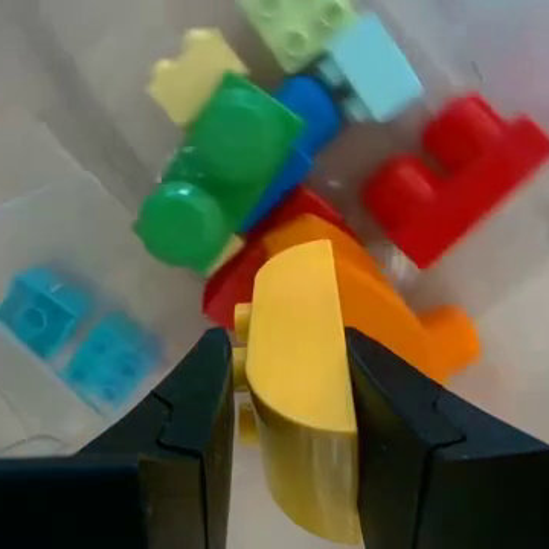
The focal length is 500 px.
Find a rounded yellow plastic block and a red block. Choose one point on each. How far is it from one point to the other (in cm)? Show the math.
Rounded yellow plastic block: at (299, 383), depth ≈ 8.9 cm
Red block: at (488, 151), depth ≈ 17.8 cm
Offset in the image plane ≈ 10.1 cm
Depth offset = 17.8 - 8.9 = 8.9 cm
Distance = sqrt(offset in the image plane^2 + depth offset^2) = sqrt(10.1^2 + 8.9^2) = 13.5 cm
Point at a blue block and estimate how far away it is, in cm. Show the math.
Location: (44, 307)
Edge pixels: (10, 285), (73, 332)
Size in pixels = sqrt((73 - 10)^2 + (332 - 285)^2) = 79 px
Real size ≈ 3.4 cm
Distance from the camera = focal length * real size / size in pixels = 500 * 3.4 / 79 = 21.5 cm
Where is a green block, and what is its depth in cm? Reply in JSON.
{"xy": [296, 23], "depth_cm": 17.9}
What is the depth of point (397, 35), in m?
0.20
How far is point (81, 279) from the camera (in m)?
0.24
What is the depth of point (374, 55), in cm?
17.2
